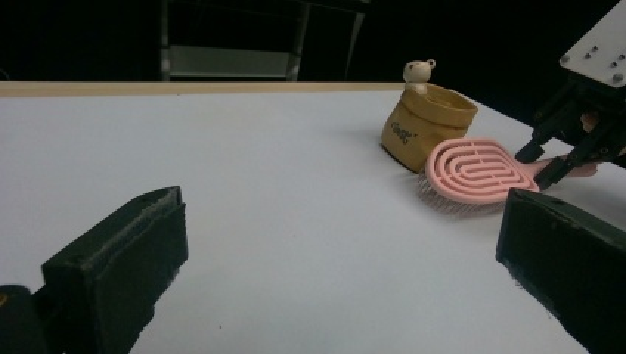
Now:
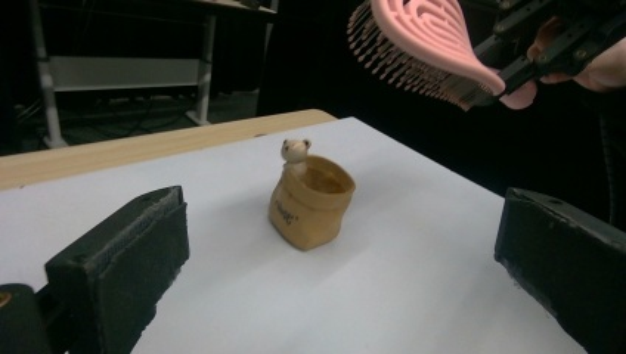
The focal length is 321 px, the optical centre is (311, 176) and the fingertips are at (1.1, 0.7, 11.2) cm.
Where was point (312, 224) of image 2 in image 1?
[431, 142]
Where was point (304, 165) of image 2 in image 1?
[425, 87]
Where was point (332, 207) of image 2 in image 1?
[455, 123]
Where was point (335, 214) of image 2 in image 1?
[457, 131]
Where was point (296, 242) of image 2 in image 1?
[408, 163]
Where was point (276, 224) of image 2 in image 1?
[389, 149]
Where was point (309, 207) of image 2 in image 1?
[430, 122]
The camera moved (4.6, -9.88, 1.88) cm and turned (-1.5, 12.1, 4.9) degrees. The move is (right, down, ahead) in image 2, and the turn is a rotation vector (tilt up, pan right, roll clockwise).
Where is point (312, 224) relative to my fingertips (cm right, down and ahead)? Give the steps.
In image 1: (431, 142)
Lens distortion: small
With the camera's turn undone = (431, 142) rotated by (1.5, -12.1, -4.9) degrees = (355, 129)
Shift in y = 129 - 224 = -95 px
Pixels from centre = 129 - 176 = -47 px
Depth = (focal length * move down - pixels from centre * move ahead) / shift = (321 * (-9.88) - (-47) * 1.88) / (-95) = (-3171.48 - (-88.36)) / (-95) = -3083.12 / (-95) = 32.5 cm
Right of the camera = (x - centre x) * depth / focal length = (312 - 311) * 32.5 / 321 = 0.1 cm
Down from the camera = (y - centre y) * depth / focal length = (224 - 176) * 32.5 / 321 = 4.9 cm
Offset = (right, down, depth) - fingertips = (0.1, 4.9, 32.5) - (1.1, 0.7, 11.2) = (-1.0, 4.2, 21.3) cm
Between the fingers? no
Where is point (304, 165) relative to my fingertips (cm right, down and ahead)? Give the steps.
In image 1: (425, 87)
Lens distortion: small
With the camera's turn undone = (425, 87) rotated by (1.5, -12.1, -4.9) degrees = (346, 76)
Shift in y = 76 - 165 = -89 px
Pixels from centre = 76 - 176 = -100 px
Depth = (focal length * move down - pixels from centre * move ahead) / shift = (321 * (-9.88) - (-100) * 1.88) / (-89) = (-3171.48 - (-188)) / (-89) = -2983.48 / (-89) = 33.5 cm
Right of the camera = (x - centre x) * depth / focal length = (304 - 311) * 33.5 / 321 = -0.7 cm
Down from the camera = (y - centre y) * depth / focal length = (165 - 176) * 33.5 / 321 = -1.1 cm
Offset = (right, down, depth) - fingertips = (-0.7, -1.1, 33.5) - (1.1, 0.7, 11.2) = (-1.8, -1.8, 22.3) cm
Between the fingers? no
